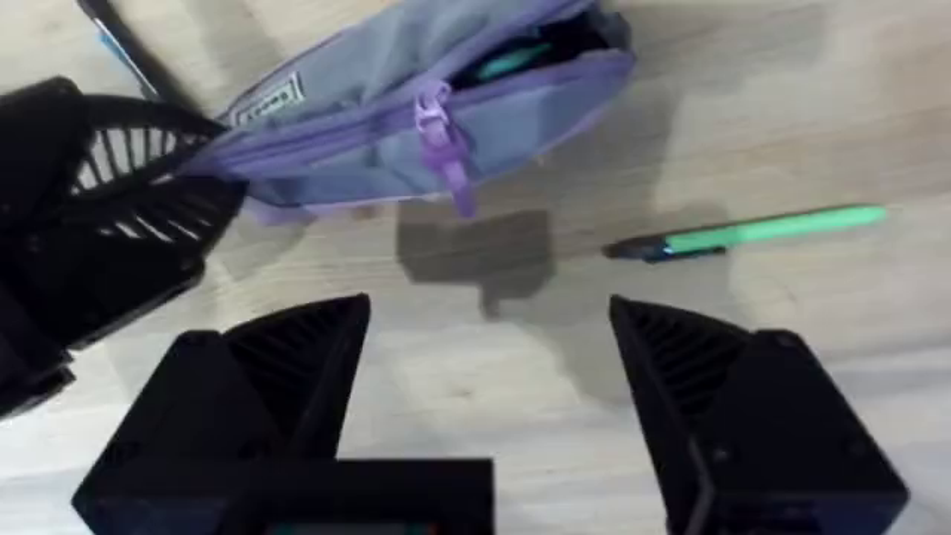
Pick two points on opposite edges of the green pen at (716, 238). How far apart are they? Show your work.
Physical span ≈ 14.7 cm
Opposite edges: (607, 255), (885, 213)
Span in the image = √((885 - 607)² + (255 - 213)²) = 281 px
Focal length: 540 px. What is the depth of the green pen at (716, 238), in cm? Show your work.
Distance = focal length × physical span / span in the image = 540 × 14.7 / 281 = 28.2 cm
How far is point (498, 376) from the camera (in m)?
0.34
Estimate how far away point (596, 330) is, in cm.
32.7
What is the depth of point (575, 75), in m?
0.21
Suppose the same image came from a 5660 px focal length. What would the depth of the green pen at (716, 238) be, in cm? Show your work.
Distance = focal length × physical span / span in the image = 5660 × 14.7 / 281 = 296.1 cm
